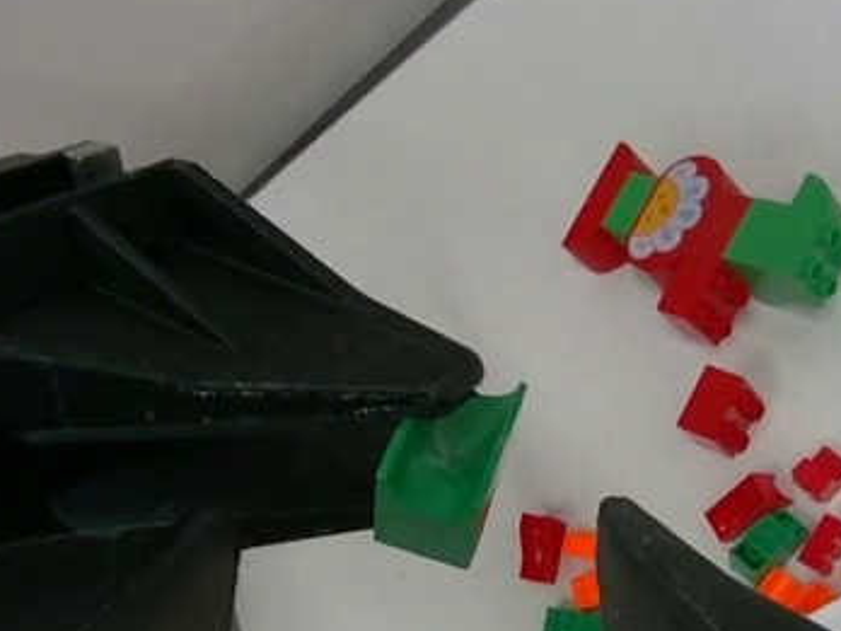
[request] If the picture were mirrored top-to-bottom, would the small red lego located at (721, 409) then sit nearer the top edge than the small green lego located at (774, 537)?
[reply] no
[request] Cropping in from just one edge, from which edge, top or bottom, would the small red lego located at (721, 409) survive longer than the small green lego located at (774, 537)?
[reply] bottom
